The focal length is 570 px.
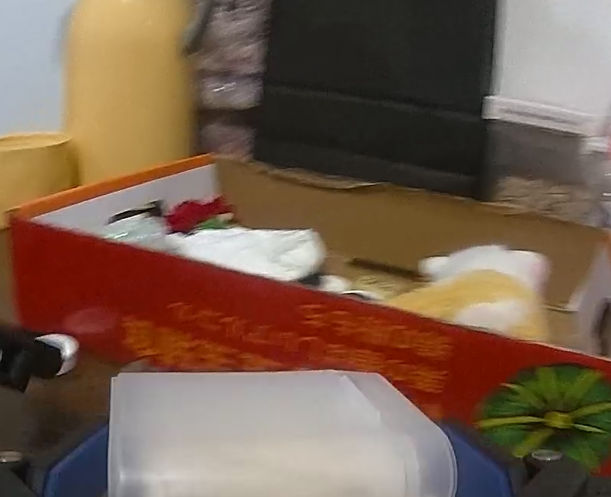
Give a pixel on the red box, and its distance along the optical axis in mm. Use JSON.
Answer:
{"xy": [282, 325], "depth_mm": 235}

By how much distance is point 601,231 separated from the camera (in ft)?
1.249

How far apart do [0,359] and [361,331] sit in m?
0.137

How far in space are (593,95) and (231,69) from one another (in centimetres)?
42.1

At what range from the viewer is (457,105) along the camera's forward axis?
1.814 ft

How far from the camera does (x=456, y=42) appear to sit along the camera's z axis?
21.18 inches

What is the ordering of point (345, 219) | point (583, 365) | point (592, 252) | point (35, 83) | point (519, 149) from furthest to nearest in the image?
1. point (35, 83)
2. point (519, 149)
3. point (345, 219)
4. point (592, 252)
5. point (583, 365)

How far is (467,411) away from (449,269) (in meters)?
0.093

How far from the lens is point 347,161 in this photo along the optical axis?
2.024ft

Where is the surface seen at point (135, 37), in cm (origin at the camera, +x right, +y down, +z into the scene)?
(-15.9, -20.3, 50.9)

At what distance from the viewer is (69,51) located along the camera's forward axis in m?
0.527

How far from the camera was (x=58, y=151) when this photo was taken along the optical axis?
48.9cm

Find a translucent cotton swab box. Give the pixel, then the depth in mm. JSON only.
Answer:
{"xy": [282, 464], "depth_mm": 102}

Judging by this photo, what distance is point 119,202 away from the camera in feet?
1.229

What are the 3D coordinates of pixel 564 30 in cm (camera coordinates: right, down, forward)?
(30.1, -25.6, 58.9)

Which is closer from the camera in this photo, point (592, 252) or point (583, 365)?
point (583, 365)

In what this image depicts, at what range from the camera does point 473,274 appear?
9.74 inches

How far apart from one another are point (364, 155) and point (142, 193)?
28.2cm

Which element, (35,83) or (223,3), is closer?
(223,3)
